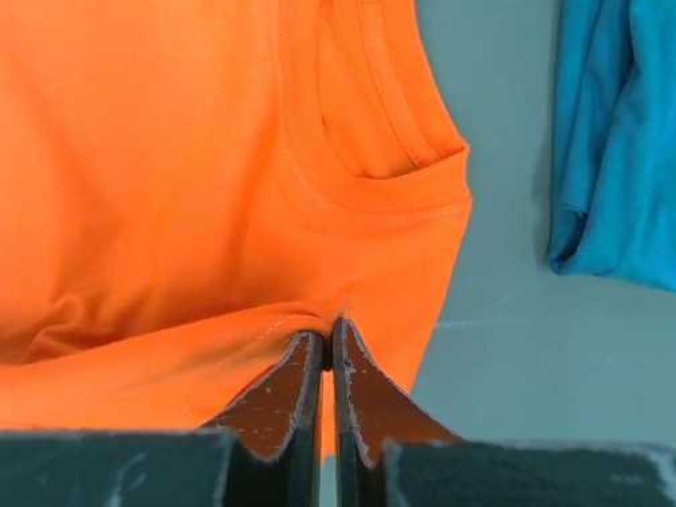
How far from the collar located at column 362, row 133 is point column 555, row 196, in centimetres? No need to be exact.
10
How far from point column 327, row 267 is point column 463, row 61, in centimetres? No need to be exact.
13
How far from point column 407, row 372 is point column 216, row 42, in centimetres? No need to be exact.
18
How far from point column 483, row 395 is point column 561, row 251, in centimetres? No need to be exact.
8
Estimate the distance between the camera and point column 463, row 61. I need it in centimetres. No need to be exact.
26
